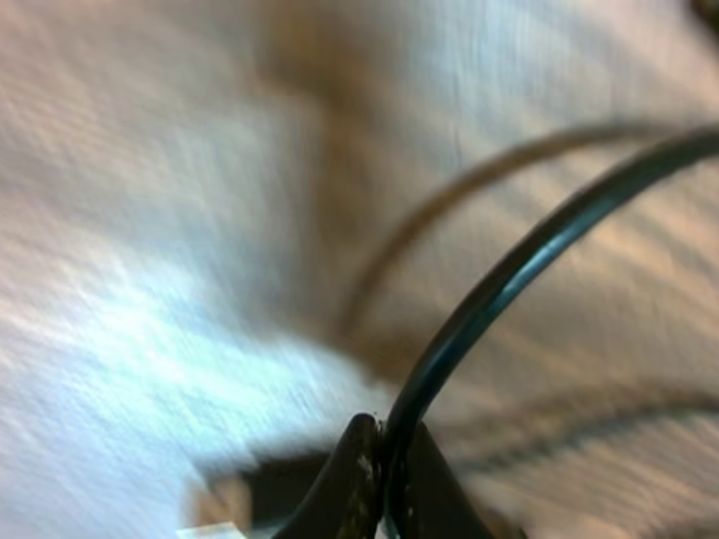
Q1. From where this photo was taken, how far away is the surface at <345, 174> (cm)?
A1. 9.3

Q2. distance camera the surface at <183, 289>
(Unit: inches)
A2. 3.9

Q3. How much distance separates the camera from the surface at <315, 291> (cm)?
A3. 10.1

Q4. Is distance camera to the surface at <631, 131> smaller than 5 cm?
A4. No

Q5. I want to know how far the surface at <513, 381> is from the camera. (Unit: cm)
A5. 10.9

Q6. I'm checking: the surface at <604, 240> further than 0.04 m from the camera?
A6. Yes

